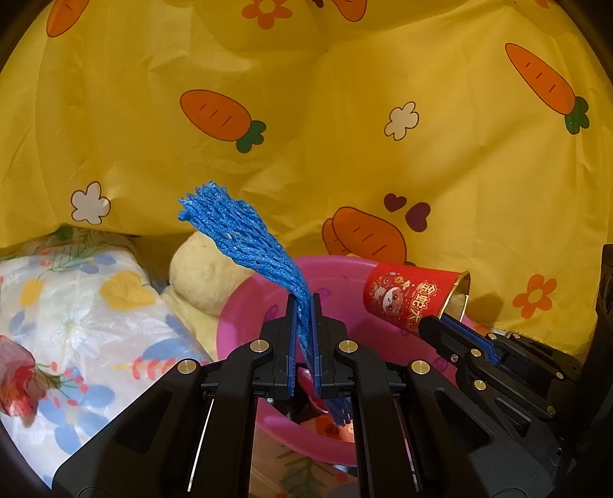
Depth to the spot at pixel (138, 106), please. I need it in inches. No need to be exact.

9

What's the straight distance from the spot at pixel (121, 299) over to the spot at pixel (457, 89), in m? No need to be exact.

0.52

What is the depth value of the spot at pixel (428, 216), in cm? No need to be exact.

33

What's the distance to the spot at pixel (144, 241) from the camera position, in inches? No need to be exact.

14

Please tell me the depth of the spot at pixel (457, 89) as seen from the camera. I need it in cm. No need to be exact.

22

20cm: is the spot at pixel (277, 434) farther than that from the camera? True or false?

false

